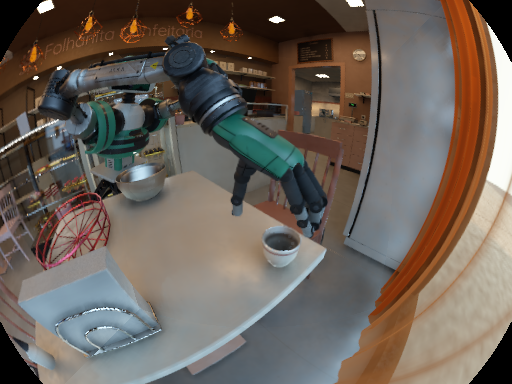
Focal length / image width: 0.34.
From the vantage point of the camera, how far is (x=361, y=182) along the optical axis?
3.346 feet

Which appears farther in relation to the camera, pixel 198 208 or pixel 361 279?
pixel 361 279

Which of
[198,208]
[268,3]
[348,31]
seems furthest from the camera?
[348,31]

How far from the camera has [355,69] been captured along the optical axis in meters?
2.448

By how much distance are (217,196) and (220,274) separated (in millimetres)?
269

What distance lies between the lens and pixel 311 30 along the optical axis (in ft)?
8.000

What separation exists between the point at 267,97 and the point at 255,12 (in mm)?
2414

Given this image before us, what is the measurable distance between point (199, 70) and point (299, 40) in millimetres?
4692

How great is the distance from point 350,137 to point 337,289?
8.564 feet

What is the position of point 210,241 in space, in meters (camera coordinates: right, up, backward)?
(-0.089, -0.097, -0.322)

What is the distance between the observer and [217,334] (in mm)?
162

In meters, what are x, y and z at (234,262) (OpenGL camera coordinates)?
(-0.037, -0.120, -0.277)

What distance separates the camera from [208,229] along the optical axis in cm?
35.5

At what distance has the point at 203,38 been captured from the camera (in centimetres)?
227.5

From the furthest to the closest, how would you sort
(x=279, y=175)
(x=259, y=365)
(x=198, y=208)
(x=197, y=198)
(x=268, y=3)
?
(x=268, y=3) → (x=259, y=365) → (x=197, y=198) → (x=198, y=208) → (x=279, y=175)

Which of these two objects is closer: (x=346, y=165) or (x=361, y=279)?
(x=361, y=279)

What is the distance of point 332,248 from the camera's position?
1.263m

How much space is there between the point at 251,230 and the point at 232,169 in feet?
5.113

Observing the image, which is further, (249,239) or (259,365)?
(259,365)

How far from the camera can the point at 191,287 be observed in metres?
0.225

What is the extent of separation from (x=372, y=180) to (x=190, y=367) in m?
1.489

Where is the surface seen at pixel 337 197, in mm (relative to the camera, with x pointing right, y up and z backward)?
(1036, -70, -2029)

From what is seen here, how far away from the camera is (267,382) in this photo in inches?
17.42
